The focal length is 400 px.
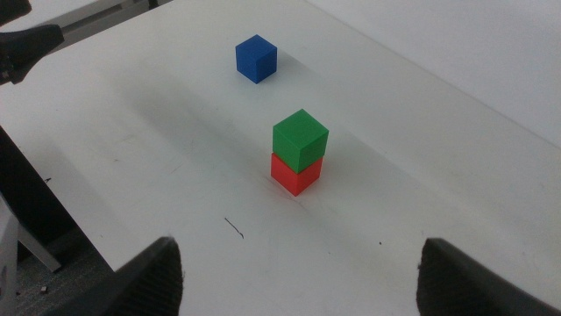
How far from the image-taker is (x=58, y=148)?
23.02 inches

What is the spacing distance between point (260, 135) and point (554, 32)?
1.436ft

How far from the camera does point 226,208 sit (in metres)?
0.54

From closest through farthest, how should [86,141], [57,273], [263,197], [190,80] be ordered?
[263,197] < [86,141] < [190,80] < [57,273]

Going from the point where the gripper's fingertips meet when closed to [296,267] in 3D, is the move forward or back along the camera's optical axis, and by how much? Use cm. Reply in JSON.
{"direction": "forward", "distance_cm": 37.3}

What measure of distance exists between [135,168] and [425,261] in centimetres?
51.9

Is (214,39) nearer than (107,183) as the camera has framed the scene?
No

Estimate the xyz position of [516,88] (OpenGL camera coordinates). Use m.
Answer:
(0.377, 0.110, -0.637)

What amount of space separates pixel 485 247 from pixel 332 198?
0.677 feet

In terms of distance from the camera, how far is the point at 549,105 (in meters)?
0.61

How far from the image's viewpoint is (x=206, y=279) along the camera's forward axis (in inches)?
18.82

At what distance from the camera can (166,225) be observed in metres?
0.52

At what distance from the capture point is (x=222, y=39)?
2.418 feet

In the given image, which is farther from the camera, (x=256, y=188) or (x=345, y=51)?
(x=345, y=51)

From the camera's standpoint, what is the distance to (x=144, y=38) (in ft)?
2.41

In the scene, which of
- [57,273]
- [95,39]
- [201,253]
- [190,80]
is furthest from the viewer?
[57,273]

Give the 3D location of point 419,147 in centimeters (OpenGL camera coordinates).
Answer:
(21.4, 1.4, -61.4)

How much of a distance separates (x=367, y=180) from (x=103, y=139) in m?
0.40

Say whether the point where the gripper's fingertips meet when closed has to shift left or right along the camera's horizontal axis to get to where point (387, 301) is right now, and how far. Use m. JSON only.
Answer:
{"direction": "right", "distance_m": 0.120}

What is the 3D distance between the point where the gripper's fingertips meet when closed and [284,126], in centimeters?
37.1

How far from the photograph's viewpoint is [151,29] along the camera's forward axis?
29.56 inches

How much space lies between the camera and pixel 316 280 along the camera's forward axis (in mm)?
483

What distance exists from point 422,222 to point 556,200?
0.678ft

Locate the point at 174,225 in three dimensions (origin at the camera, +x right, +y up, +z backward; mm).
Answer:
(-138, -89, -519)

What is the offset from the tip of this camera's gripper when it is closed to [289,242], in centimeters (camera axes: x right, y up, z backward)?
(0.5, -7.9, -39.3)

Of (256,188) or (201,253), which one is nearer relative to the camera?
(201,253)

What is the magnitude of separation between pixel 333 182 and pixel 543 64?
1.170ft
